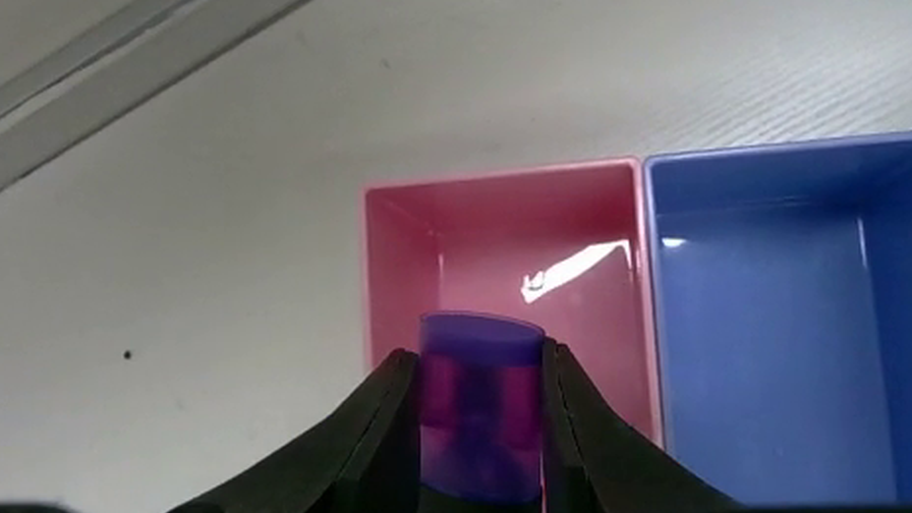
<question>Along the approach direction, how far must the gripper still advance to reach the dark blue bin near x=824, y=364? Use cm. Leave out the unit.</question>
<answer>5</answer>
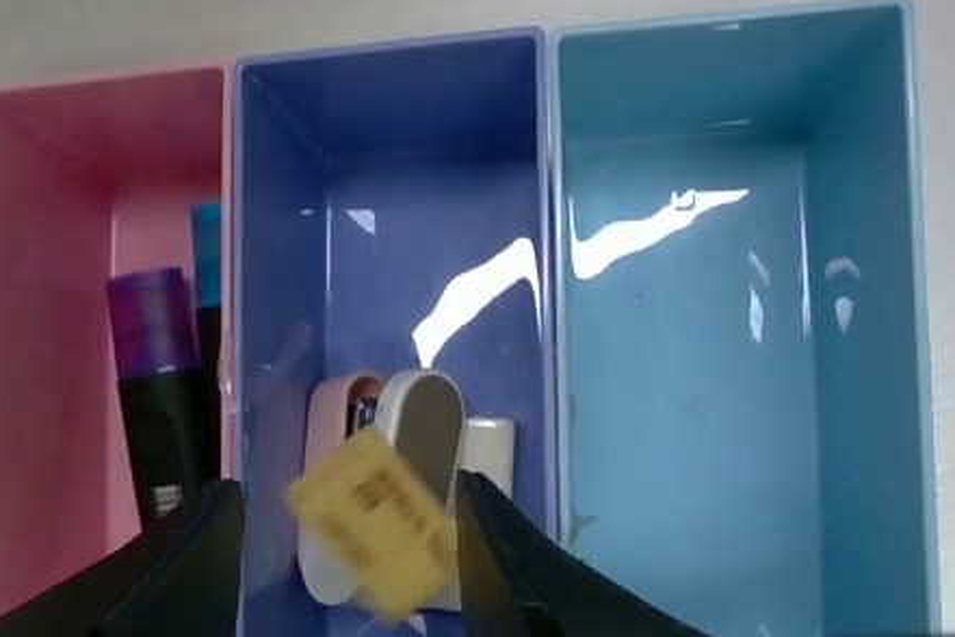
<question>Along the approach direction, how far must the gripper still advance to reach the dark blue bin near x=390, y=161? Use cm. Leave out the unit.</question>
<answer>14</answer>
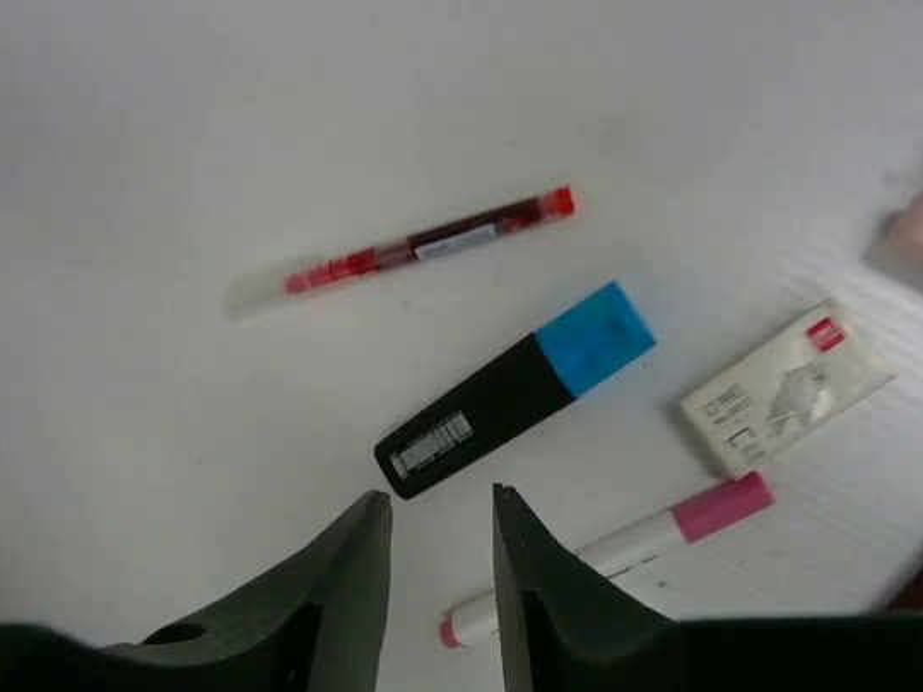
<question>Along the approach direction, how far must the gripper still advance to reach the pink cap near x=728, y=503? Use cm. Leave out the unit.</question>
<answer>4</answer>
